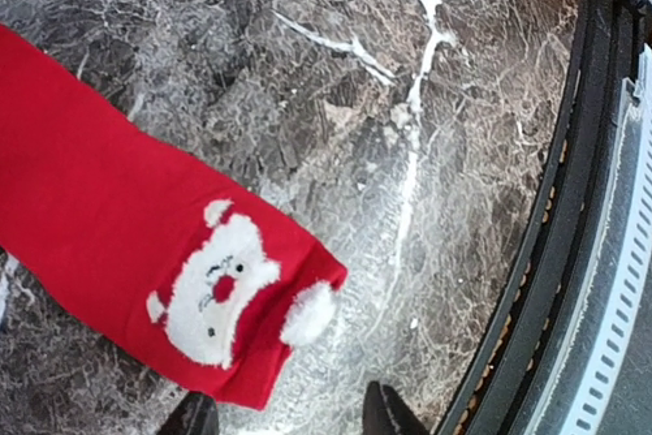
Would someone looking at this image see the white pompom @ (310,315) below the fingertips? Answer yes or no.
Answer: No.
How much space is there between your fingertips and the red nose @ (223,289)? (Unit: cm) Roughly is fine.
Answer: 9 centimetres.
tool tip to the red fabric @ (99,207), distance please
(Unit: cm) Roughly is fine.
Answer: 11 centimetres.
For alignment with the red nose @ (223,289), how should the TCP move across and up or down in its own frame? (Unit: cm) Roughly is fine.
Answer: Go 3 centimetres left and 3 centimetres down.
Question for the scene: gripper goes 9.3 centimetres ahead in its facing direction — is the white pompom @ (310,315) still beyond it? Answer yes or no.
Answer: No.
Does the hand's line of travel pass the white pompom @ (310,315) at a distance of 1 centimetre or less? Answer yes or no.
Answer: No.
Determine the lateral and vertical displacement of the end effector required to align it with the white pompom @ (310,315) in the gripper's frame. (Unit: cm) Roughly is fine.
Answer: 1 centimetre right and 3 centimetres down.
